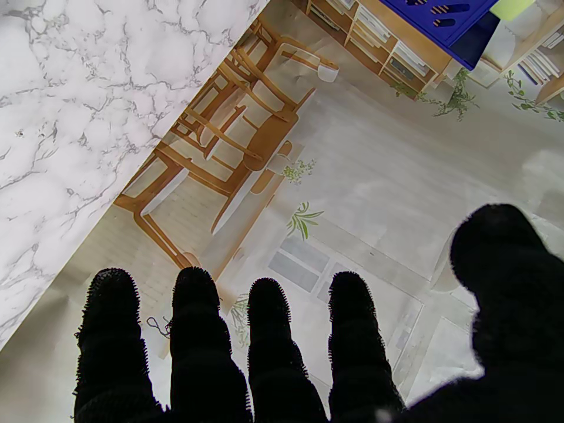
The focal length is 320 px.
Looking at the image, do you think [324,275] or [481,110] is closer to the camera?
[324,275]

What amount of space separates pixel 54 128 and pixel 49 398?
0.392m

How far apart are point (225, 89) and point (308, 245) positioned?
1.256 feet

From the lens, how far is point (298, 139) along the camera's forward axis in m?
0.714

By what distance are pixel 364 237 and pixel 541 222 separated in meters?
0.420

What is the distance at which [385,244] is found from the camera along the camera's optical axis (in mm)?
646

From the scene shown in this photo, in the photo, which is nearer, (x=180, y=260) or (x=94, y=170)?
(x=94, y=170)

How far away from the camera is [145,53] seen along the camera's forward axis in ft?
0.984

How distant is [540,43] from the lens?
851 mm

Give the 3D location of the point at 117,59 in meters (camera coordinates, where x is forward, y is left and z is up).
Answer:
(0.271, 0.139, 0.128)

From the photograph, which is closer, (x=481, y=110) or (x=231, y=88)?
(x=231, y=88)

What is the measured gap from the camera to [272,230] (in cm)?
63.6

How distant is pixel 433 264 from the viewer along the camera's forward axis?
642mm

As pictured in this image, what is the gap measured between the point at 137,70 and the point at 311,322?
48.3 centimetres

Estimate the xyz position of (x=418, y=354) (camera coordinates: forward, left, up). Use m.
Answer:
(0.590, -0.254, -0.266)

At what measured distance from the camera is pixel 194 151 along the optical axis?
0.650 m

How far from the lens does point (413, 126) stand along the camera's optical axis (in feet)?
2.543
